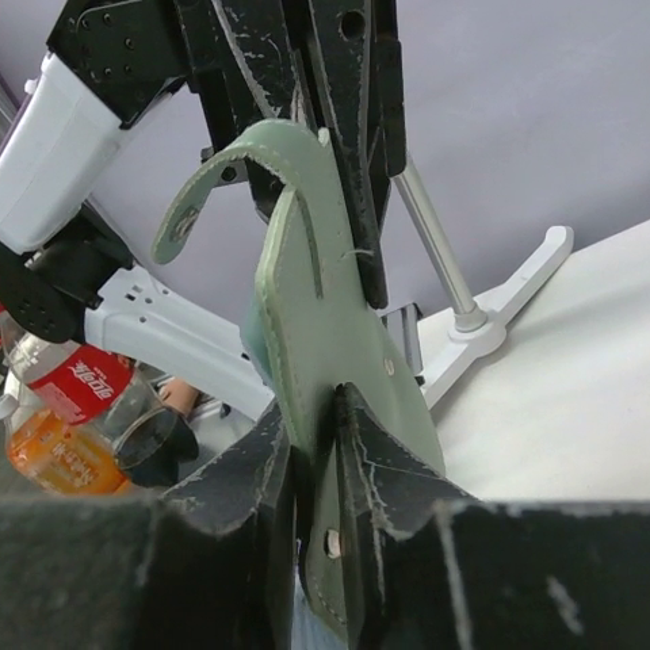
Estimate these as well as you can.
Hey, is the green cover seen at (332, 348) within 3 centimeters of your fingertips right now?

yes

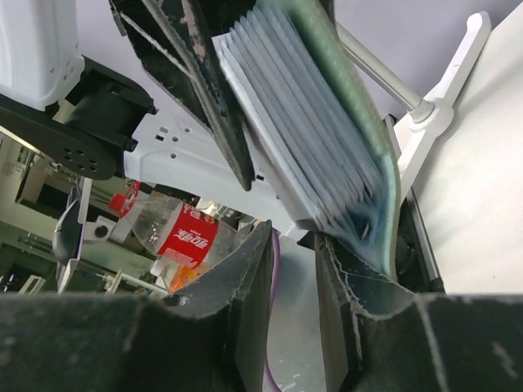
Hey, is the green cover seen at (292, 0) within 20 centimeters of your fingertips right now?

yes

